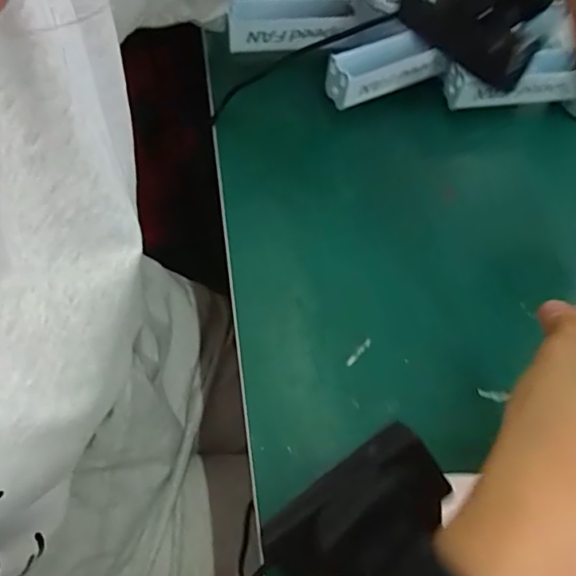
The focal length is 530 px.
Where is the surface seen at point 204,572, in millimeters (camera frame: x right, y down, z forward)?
(-65, 220, 409)

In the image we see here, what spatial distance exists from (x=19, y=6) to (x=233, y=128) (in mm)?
192

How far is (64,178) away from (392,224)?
0.737 ft

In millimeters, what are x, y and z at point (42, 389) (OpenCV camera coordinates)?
(-95, 39, 204)

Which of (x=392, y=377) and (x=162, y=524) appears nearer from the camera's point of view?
(x=392, y=377)

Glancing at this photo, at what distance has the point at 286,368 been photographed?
0.313 metres

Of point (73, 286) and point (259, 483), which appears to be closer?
point (73, 286)

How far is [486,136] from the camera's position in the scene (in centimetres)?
41.1

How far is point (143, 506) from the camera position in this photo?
39.1 centimetres

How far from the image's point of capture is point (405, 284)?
346 millimetres

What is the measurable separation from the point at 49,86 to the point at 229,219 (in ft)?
0.520

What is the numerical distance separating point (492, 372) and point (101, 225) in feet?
0.770

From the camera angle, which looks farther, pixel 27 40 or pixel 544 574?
pixel 27 40

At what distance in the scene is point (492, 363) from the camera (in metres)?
0.323

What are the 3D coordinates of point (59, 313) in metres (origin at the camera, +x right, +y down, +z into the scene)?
(-0.093, 0.011, 0.217)

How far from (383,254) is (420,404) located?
0.104 metres

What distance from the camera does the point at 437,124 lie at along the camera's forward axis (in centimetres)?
40.9

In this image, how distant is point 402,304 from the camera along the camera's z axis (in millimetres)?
339

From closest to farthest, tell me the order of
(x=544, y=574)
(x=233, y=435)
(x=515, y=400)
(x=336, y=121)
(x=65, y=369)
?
(x=544, y=574) → (x=515, y=400) → (x=65, y=369) → (x=336, y=121) → (x=233, y=435)

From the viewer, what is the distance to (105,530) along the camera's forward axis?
377mm

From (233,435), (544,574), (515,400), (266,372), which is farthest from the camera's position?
(233,435)

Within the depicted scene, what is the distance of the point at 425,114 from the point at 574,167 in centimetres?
11.9

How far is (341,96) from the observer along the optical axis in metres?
0.384
